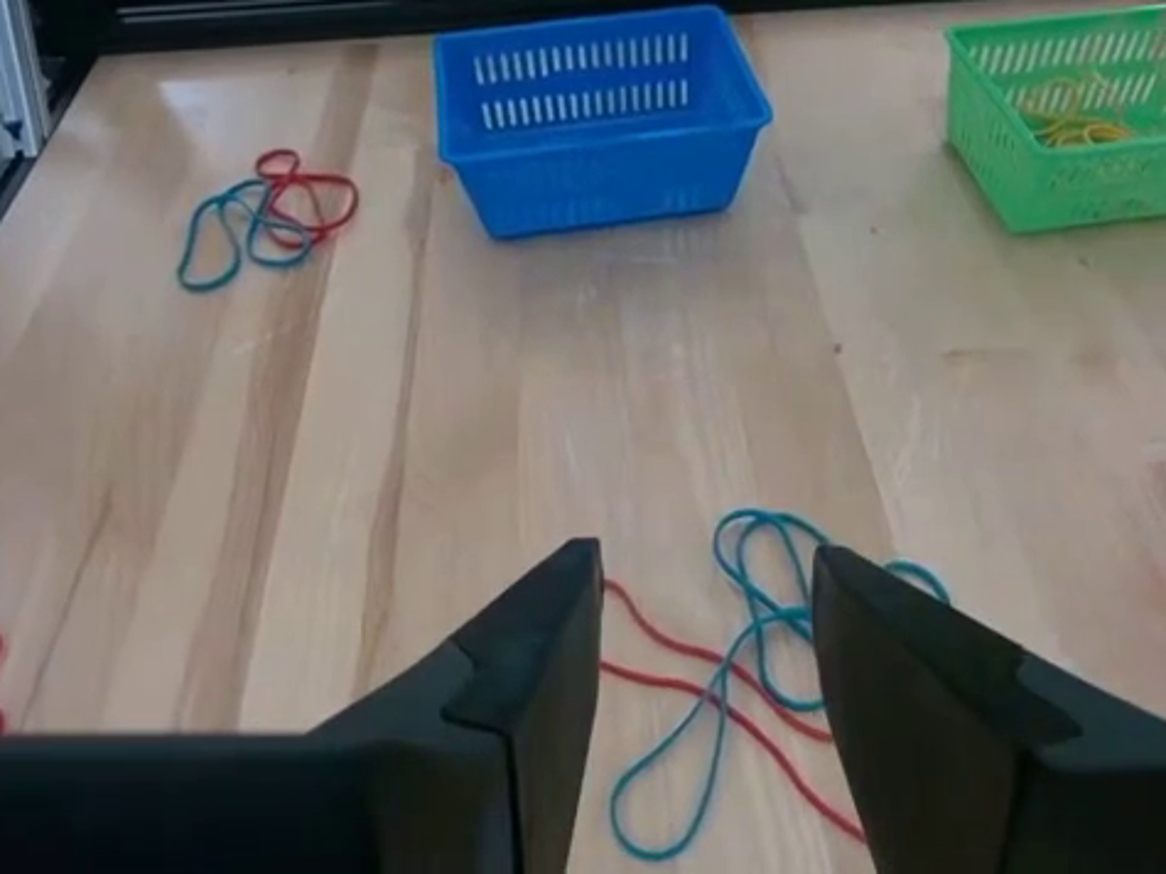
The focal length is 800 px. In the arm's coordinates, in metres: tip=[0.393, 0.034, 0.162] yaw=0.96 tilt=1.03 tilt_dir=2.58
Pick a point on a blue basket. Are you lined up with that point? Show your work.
Blue basket: at (605, 111)
Spot straight below the gripper: (715, 836)
Gap right in the picture: about -0.044 m
Gap up in the picture: about 0.372 m
Picture right, in the arm's axes = (cos(yaw), sin(yaw)) = (cos(0.96), sin(0.96)) = (0.574, 0.819)
Picture up, in the arm's axes = (-sin(yaw), cos(yaw)) = (-0.819, 0.574)
Move = gap right * picture right + gap up * picture up = -0.044 * (0.574, 0.819) + 0.372 * (-0.819, 0.574) = (-0.330, 0.177) m
Goal = tip + move = (0.393, 0.034) + (-0.330, 0.177) = (0.063, 0.211) m
Length of the move = sqrt((-0.330)^2 + 0.177^2) = 0.374 m
Lined up (within 0.02 m)? 0.374 >= 0.02, so no
